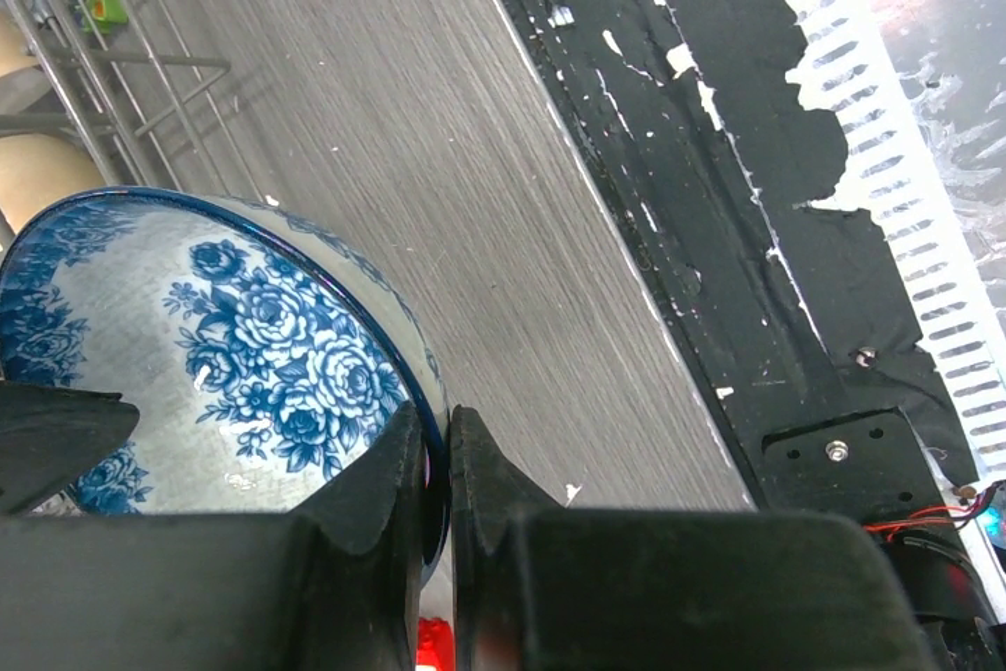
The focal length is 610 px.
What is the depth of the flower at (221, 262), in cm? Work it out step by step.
True size: about 1.4 cm
Edges: (192, 262), (243, 262)
Size in pixels = 243 - 192 = 51 px
Depth = focal length * true size / size in pixels = 610 * 1.4 / 51 = 16.7 cm
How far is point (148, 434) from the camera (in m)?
0.178
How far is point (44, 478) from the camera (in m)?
0.142
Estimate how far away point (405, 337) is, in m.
0.123
